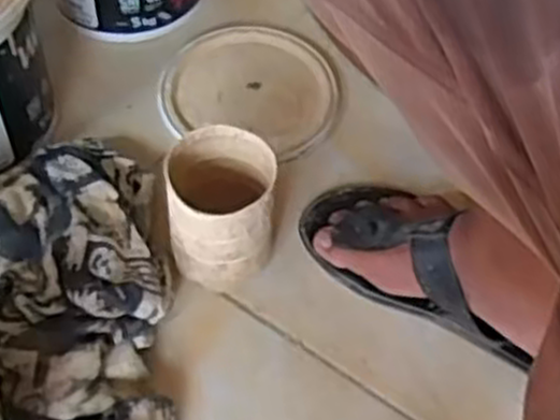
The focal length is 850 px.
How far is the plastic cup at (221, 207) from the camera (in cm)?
70.1
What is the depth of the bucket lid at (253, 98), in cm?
86.8
